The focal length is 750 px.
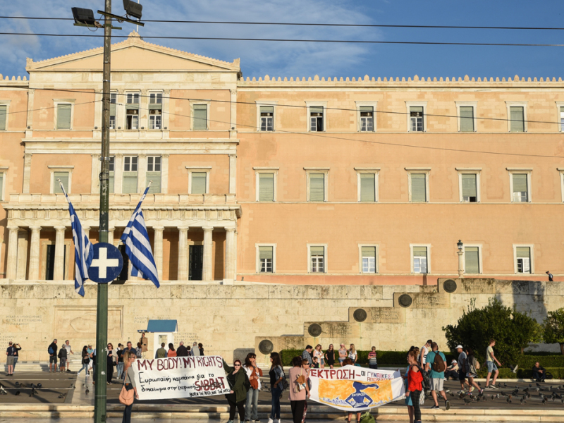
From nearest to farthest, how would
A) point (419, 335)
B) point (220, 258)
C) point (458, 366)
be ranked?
1. point (458, 366)
2. point (419, 335)
3. point (220, 258)

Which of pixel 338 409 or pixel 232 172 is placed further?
pixel 232 172

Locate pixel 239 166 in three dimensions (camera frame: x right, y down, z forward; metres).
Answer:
(-2.63, -2.75, 45.77)

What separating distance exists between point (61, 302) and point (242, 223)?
13120 millimetres

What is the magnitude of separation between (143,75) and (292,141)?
1000 cm

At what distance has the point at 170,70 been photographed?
45.4 m

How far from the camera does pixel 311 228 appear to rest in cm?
4551

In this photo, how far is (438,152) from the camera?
152ft

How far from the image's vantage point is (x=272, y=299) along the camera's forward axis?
3608cm

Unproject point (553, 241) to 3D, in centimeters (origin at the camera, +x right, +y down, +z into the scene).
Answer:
(1624, 180, 4554)

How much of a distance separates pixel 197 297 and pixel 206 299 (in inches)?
19.9

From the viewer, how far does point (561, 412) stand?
17.9 m

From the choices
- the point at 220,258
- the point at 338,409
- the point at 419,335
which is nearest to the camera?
the point at 338,409

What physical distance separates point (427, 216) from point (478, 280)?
488 inches

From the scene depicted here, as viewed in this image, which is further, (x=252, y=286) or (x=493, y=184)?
(x=493, y=184)

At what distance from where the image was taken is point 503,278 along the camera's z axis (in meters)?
44.8

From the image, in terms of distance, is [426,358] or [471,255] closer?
[426,358]

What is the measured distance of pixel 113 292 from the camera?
36.5 meters

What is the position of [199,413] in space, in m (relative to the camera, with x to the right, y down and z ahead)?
(-2.00, 4.88, 17.93)

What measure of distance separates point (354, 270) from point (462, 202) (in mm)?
7790

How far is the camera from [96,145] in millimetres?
44676

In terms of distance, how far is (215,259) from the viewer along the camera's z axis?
4492cm

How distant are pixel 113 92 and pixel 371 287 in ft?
67.5
